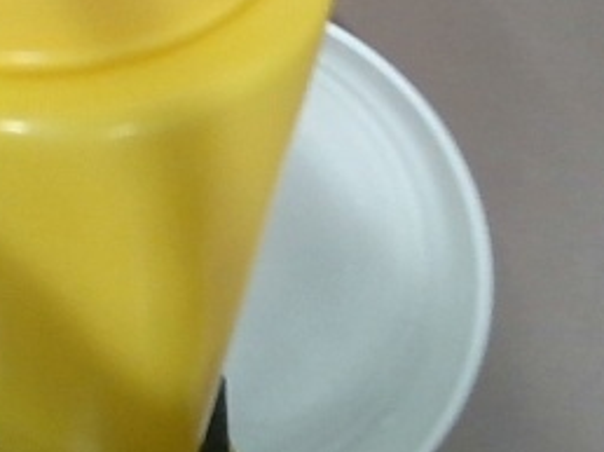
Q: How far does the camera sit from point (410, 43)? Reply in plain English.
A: The range from the camera to point (410, 43) is 0.298 m.
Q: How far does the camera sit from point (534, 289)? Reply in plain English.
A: The range from the camera to point (534, 289) is 0.327 m.
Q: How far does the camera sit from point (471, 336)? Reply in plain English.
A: The range from the camera to point (471, 336) is 0.300 m.
